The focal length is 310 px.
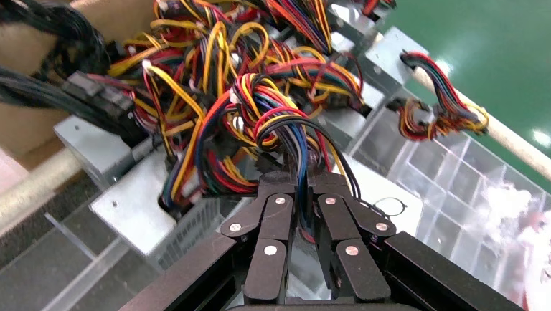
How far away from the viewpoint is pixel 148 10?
1.107 feet

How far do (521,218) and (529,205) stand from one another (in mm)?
30

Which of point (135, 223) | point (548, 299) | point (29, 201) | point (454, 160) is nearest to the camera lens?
point (135, 223)

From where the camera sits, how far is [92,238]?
14.31 inches

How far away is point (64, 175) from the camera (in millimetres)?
324

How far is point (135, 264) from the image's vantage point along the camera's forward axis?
360 millimetres

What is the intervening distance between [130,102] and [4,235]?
224mm

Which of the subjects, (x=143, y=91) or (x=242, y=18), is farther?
(x=242, y=18)

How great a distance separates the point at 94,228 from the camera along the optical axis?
0.369 m

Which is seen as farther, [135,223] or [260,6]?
[260,6]

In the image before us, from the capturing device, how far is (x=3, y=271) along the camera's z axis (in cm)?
33.2

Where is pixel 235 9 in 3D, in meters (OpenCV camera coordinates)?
(-0.045, -0.164, 0.352)

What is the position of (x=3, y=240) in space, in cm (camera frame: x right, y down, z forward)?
(-27.9, 8.7, 32.0)

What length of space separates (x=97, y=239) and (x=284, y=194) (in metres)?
0.330

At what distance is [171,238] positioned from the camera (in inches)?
9.92

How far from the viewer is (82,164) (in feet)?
0.955

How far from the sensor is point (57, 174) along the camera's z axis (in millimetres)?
320

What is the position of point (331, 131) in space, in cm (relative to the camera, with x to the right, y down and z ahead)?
(5.9, -2.6, 33.3)

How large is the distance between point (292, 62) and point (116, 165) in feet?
0.567

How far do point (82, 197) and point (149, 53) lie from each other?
20.6 cm

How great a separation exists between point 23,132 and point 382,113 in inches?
19.41

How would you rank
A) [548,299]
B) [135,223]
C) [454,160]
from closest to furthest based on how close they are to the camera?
[135,223], [548,299], [454,160]

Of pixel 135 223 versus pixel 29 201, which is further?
pixel 29 201
